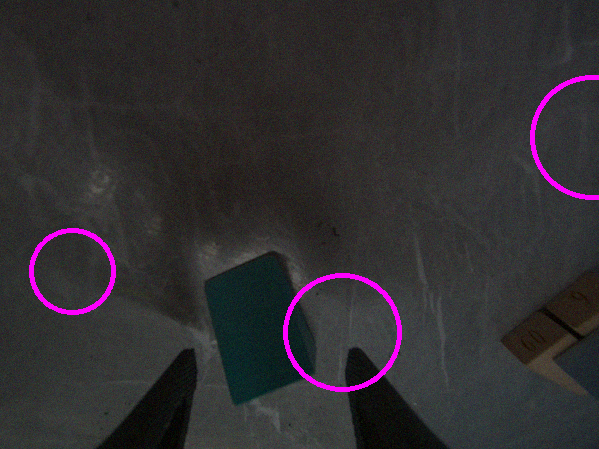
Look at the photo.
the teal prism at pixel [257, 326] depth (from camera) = 83 millimetres
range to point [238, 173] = 77 millimetres
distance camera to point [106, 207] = 72 millimetres
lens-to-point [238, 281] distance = 89 millimetres
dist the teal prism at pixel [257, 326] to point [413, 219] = 69 millimetres
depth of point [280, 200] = 85 millimetres
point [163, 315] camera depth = 95 millimetres
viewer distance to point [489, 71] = 82 millimetres
